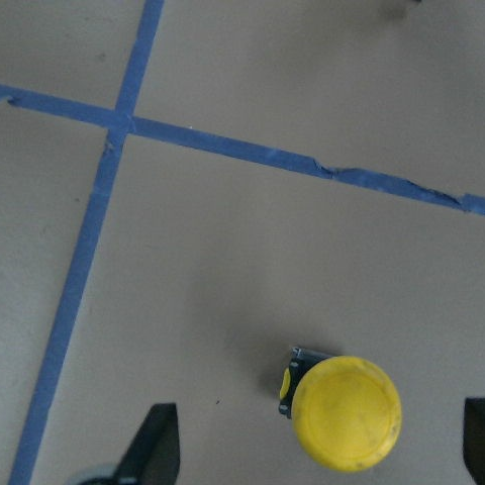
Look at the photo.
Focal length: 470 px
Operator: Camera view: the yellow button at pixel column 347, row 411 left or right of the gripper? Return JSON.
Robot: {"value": "right"}
